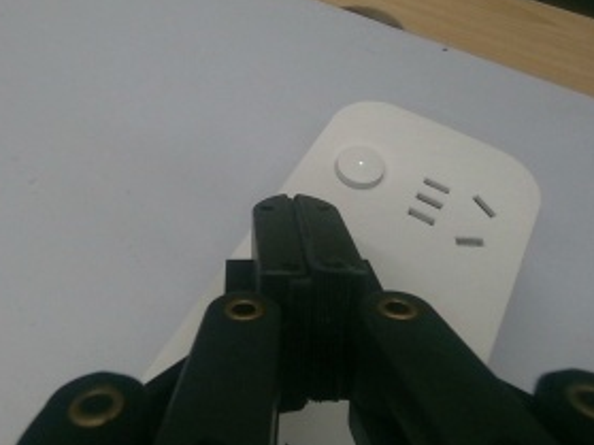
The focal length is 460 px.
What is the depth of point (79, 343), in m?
0.140
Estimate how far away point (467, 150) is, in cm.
14.4
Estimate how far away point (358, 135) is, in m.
0.148
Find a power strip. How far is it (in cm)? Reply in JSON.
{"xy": [471, 226], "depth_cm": 13.0}
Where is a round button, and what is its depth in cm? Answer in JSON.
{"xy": [363, 167], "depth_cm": 13.9}
